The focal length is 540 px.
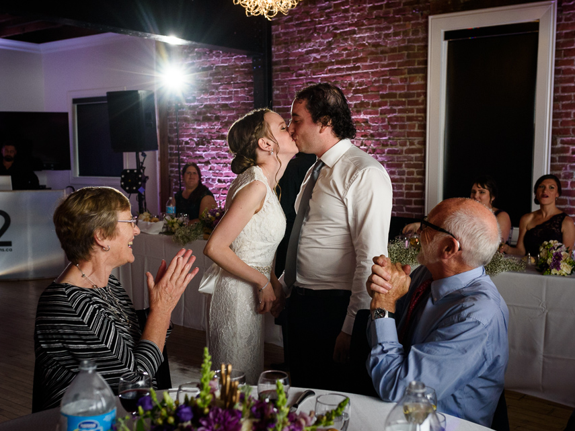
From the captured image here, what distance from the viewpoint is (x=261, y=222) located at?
228cm

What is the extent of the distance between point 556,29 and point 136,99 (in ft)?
15.7

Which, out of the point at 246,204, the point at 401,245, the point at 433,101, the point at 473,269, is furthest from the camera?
the point at 433,101

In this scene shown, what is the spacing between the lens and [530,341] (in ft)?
11.3

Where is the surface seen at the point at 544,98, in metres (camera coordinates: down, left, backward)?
(-1.12, -2.45, -5.22)

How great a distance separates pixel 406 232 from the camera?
4.35 m

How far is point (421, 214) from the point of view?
6024 mm

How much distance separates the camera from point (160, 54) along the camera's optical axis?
805 cm

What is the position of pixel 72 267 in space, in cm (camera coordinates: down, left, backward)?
(18, 74, -185)

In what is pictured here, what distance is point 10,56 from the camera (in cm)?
933

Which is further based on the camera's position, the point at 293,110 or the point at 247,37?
the point at 247,37

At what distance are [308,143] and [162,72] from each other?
250 inches

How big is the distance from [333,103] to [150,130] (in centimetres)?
539

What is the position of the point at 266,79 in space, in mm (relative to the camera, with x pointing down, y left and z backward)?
(-1736, 267, -6950)

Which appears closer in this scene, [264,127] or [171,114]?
[264,127]

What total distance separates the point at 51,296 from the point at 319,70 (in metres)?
5.35

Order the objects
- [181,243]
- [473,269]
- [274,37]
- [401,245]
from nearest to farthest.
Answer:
1. [473,269]
2. [401,245]
3. [181,243]
4. [274,37]

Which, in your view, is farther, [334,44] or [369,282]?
[334,44]

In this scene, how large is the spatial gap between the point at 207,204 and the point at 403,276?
14.8 feet

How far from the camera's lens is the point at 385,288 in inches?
67.5

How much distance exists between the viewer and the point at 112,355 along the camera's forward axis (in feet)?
5.59

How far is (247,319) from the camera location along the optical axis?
7.60ft

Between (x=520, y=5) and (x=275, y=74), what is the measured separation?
2.94 meters
